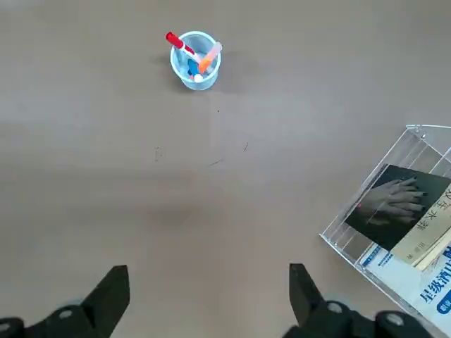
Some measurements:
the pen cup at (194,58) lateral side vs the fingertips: left
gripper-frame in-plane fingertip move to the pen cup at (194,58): left: 2.0 in, up: 8.7 in
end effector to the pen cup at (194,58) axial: 15.0 in
